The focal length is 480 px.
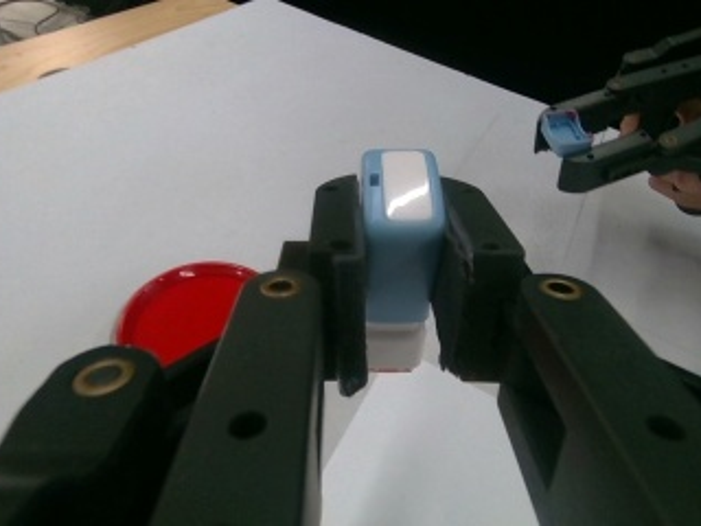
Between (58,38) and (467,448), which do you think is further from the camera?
(58,38)

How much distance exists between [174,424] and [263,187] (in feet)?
0.84

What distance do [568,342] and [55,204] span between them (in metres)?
0.28

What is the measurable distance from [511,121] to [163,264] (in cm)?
32.8

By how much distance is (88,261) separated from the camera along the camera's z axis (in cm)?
24.4

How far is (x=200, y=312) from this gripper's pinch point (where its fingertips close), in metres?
0.14

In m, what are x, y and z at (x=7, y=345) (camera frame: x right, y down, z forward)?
(-0.147, 0.035, 0.206)

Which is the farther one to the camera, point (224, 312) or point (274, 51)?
point (274, 51)

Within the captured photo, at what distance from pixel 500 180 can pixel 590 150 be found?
13.9 centimetres

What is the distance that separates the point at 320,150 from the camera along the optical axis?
0.35 m

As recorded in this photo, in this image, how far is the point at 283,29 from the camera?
48.2 cm

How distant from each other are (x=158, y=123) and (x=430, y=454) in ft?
0.92

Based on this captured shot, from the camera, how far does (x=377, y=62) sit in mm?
466

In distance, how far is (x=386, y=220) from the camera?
92 millimetres

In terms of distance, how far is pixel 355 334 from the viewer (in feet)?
0.27

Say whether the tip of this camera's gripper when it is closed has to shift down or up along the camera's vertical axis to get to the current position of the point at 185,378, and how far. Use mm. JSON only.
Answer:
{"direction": "down", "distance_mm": 22}

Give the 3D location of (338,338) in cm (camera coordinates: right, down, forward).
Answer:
(-0.2, 1.3, 8.1)

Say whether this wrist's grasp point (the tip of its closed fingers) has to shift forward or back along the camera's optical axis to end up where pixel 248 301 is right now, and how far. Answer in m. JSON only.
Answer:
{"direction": "back", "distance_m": 0.036}

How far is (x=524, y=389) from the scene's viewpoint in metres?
0.08

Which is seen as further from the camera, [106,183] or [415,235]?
[106,183]

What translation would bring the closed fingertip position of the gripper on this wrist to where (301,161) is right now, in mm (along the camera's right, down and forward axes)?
(-41, -67, 226)

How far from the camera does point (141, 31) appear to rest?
470 mm

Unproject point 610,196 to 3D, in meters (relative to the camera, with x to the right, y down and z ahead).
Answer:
(0.204, -0.053, 0.367)

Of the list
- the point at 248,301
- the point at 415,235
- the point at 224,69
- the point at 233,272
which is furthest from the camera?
the point at 224,69

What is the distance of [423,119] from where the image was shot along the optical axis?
0.40 m

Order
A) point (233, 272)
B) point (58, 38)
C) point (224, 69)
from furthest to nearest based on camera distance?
point (58, 38), point (224, 69), point (233, 272)

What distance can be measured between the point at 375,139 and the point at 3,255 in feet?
0.82
